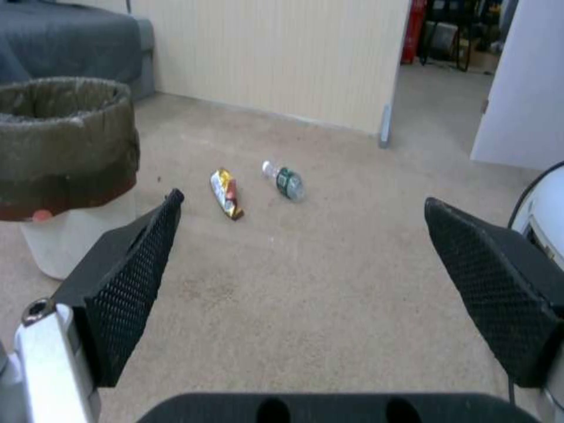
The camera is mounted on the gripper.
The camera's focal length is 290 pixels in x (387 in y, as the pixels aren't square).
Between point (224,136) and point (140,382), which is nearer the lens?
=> point (140,382)
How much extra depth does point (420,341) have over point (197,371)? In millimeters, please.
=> 75mm
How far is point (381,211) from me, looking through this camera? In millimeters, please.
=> 881mm
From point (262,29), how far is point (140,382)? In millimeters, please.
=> 1240mm
